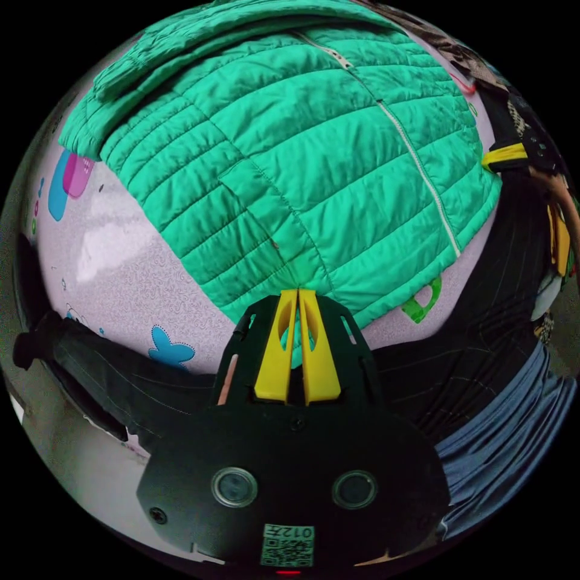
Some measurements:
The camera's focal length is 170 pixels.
estimated depth of the point at (301,217): 119 mm
estimated depth of the point at (188,348): 196 mm
estimated depth of the point at (247,284): 140 mm
estimated depth of the point at (192,167): 88 mm
estimated depth of the point at (255,281): 140 mm
estimated depth of the point at (364,232): 130 mm
the point at (237,269) depth (from camera): 131 mm
the point at (255,281) to the point at (247,284) straight line: 8 mm
